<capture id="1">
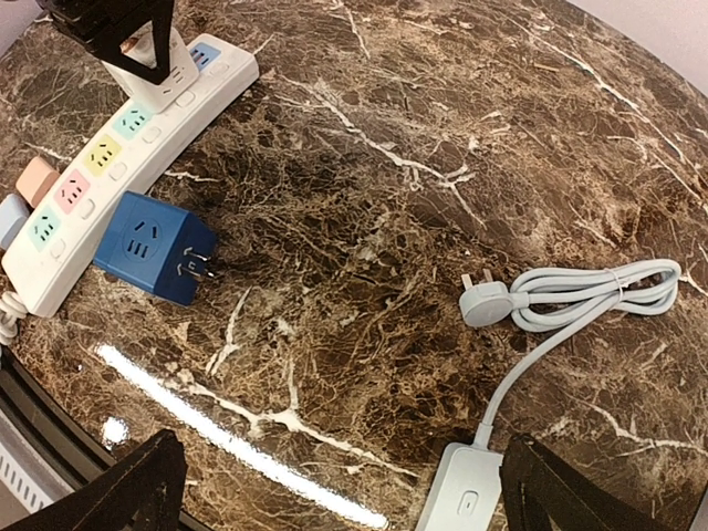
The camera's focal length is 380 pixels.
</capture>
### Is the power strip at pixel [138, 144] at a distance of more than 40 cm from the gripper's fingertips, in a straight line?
no

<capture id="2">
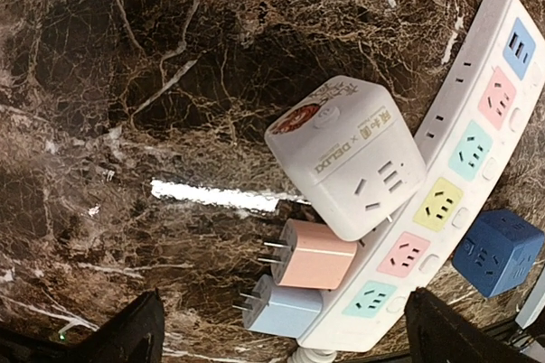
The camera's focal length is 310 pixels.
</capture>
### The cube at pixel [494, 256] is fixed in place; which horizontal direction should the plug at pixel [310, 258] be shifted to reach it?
right

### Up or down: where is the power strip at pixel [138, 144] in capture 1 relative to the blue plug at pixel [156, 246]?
up

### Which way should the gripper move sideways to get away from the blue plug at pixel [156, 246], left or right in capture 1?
right

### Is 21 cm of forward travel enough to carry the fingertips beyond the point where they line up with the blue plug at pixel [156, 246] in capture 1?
yes

